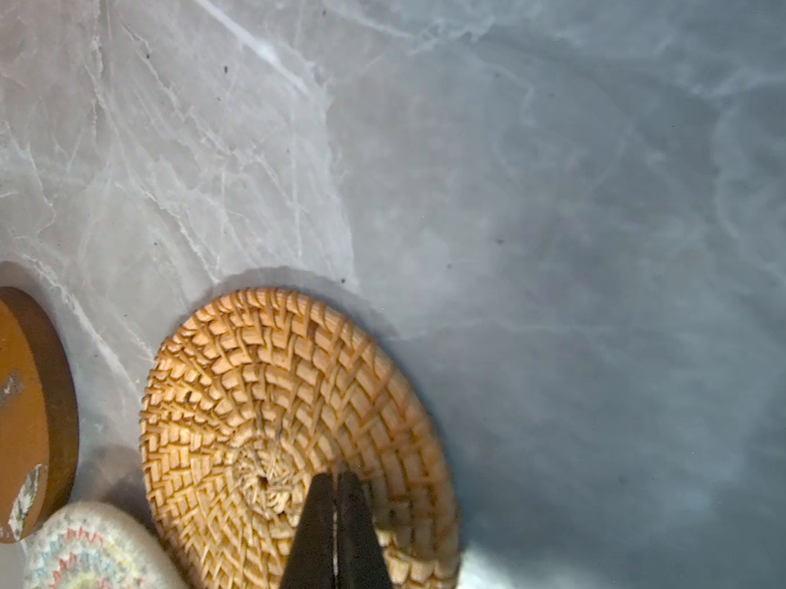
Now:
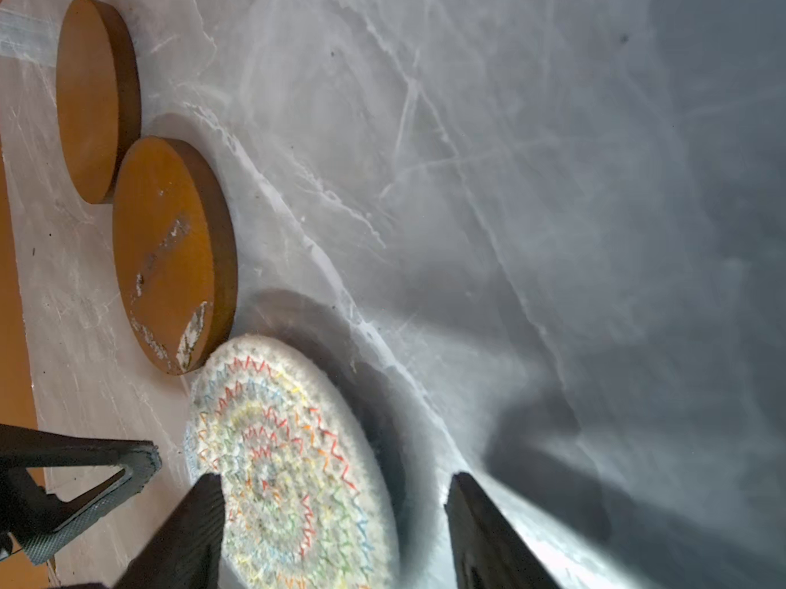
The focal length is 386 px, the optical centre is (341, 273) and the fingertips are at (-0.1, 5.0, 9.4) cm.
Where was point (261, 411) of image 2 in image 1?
[95, 583]
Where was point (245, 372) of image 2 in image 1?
[79, 543]
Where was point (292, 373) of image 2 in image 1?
[121, 545]
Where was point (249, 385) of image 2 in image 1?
[83, 556]
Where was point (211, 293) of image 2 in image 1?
[46, 455]
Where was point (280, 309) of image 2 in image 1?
[120, 466]
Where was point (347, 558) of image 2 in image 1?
out of view
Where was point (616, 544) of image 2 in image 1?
out of view
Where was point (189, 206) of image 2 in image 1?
[23, 365]
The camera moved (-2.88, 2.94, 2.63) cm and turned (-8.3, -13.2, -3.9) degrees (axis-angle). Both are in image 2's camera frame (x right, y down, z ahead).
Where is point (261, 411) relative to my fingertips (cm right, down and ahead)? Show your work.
Match in image 1: (95, 583)
Lens distortion: small
Without the rotation = (95, 583) rotated by (8.3, 13.2, 3.9) degrees = (206, 463)
Shift in x = 206 - 261 = -55 px
Pixels from centre = 206 - 341 = -135 px
Depth = (focal length * move right - pixels from centre * move ahead) / shift = (386 * (-2.88) - (-135) * 2.63) / (-55) = (-1111.68 - (-355.05)) / (-55) = -756.63 / (-55) = 13.8 cm
Right of the camera ~ -2.9 cm
Down from the camera ~ 4.6 cm
From the fingertips = (right, down, depth) - fingertips = (-2.9, 4.6, 13.8) - (-0.1, 5.0, 9.4) = (-2.8, -0.4, 4.4) cm
Between the fingers? no
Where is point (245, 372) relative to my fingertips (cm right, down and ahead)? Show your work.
Match in image 1: (79, 543)
Lens distortion: small, but non-square pixels can throw off triangulation
Estimated depth ~ 14.3 cm
Right of the camera ~ -3.6 cm
Down from the camera ~ 3.4 cm
From the fingertips = (right, down, depth) - fingertips = (-3.6, 3.4, 14.3) - (-0.1, 5.0, 9.4) = (-3.5, -1.6, 4.9) cm
Between the fingers? no
